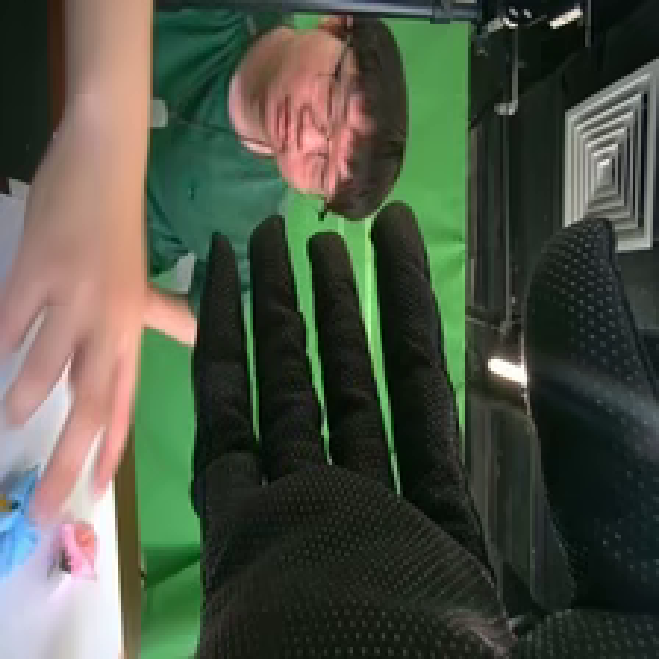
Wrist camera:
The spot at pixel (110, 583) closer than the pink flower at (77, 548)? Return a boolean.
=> false
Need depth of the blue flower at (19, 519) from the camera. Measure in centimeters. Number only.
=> 23.2
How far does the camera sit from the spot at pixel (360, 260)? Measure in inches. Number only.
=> 56.7
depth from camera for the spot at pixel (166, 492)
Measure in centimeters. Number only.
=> 133.6
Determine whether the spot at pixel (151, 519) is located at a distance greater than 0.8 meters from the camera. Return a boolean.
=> true
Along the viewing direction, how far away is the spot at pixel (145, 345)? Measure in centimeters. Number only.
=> 131.7
